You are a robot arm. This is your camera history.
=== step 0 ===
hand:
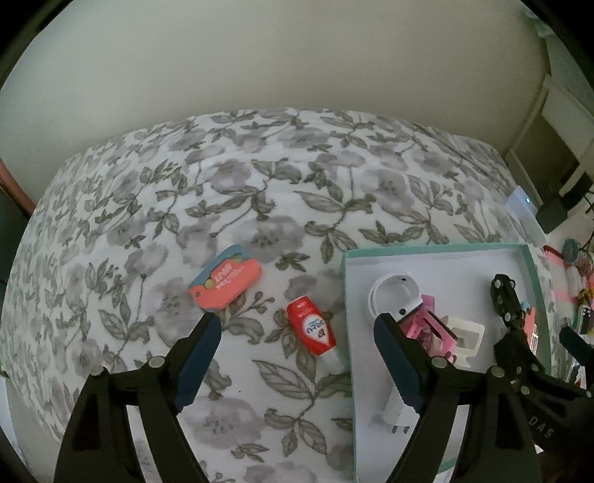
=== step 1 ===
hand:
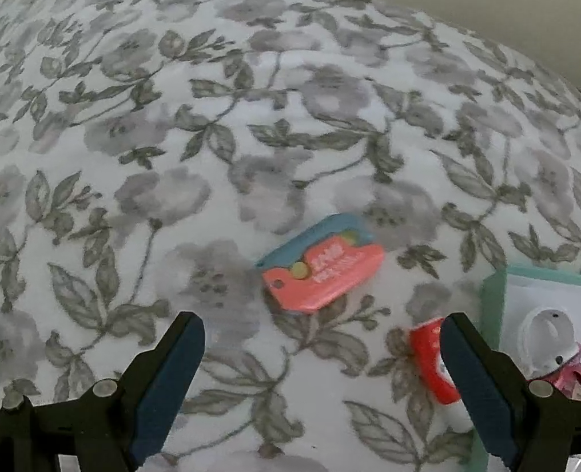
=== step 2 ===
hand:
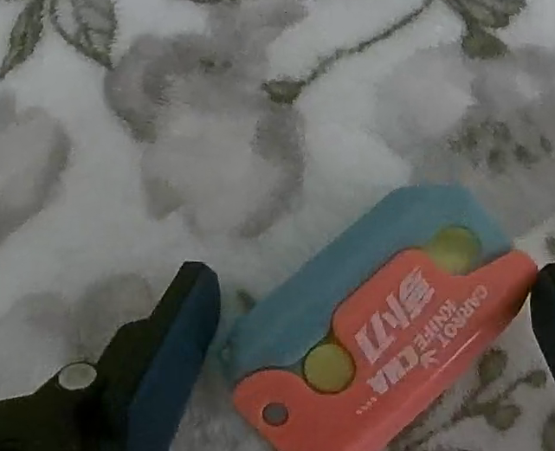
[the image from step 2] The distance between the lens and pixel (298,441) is 105 mm.
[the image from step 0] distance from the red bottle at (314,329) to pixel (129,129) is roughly 626 mm
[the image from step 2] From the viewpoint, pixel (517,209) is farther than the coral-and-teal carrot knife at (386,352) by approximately 25 mm.
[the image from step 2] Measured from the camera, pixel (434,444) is 122 mm away.
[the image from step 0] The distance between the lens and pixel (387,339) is 93 mm.
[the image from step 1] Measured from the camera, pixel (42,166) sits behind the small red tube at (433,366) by 55 mm.
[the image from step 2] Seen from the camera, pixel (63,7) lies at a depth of 144 mm.
